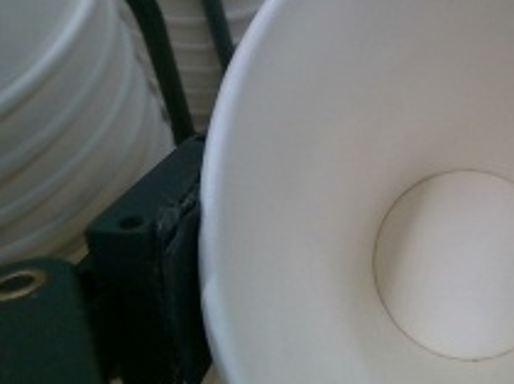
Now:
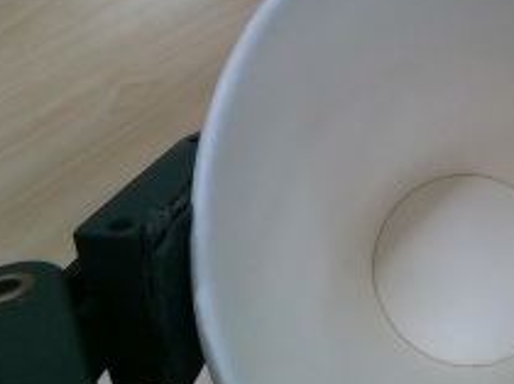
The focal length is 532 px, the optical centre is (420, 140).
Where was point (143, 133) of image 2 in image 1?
out of view
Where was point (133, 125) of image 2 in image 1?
out of view
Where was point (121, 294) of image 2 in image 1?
on the gripper
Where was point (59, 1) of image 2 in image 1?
out of view
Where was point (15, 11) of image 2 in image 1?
out of view
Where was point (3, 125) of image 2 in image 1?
out of view
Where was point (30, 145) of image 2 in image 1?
out of view
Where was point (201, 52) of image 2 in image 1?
out of view
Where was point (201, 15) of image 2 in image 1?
out of view
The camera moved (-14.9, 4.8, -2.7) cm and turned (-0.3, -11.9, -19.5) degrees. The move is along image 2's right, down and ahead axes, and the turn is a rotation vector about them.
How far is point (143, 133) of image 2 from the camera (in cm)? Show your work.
Match in image 1: out of view, so can't triangulate
Depth by eye ~ 21.5 cm
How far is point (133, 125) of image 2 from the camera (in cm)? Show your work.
Match in image 1: out of view, so can't triangulate
Depth by eye ~ 21.6 cm
